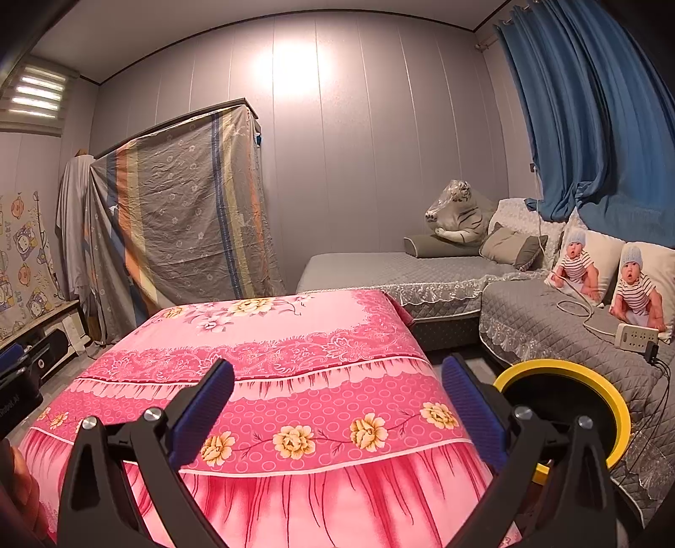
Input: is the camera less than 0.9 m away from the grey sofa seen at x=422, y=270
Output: No.
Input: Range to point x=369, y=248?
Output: 2.14 m.
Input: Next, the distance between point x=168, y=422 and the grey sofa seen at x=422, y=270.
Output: 1.56 m.
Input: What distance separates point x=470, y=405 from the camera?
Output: 0.08 m.
